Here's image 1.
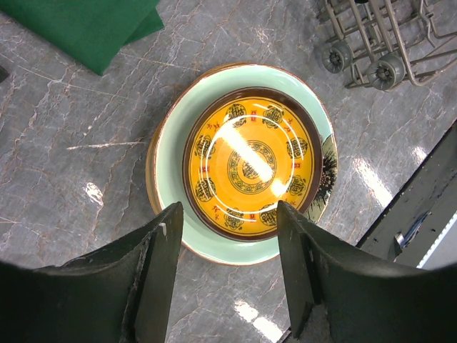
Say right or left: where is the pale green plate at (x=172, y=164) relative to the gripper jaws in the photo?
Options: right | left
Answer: left
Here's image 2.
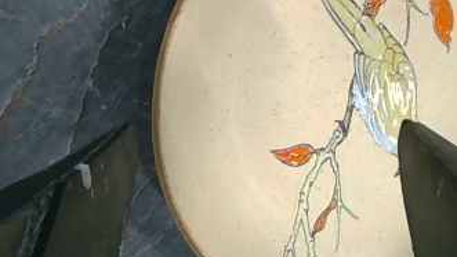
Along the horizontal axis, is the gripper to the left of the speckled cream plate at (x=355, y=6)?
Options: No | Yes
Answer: Yes
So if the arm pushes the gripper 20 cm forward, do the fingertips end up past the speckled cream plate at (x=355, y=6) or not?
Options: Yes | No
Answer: Yes
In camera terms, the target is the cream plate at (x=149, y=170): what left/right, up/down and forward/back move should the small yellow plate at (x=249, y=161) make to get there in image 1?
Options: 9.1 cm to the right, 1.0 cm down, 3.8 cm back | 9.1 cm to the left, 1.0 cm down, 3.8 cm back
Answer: 9.1 cm to the left, 1.0 cm down, 3.8 cm back
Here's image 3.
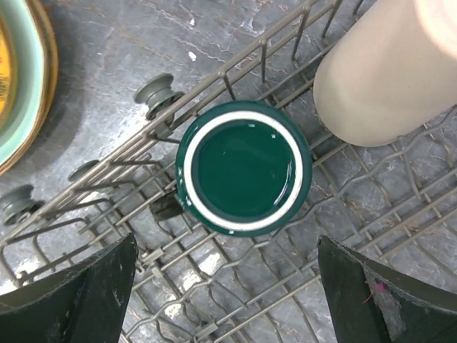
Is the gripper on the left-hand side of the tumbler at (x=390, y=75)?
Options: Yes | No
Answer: Yes
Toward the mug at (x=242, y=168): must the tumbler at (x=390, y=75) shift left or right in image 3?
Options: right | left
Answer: left
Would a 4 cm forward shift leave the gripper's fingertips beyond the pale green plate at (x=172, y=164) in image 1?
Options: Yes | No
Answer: No
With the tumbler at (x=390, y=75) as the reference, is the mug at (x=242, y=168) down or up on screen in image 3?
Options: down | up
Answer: down
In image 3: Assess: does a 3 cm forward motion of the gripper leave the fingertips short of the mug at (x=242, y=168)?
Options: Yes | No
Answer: Yes
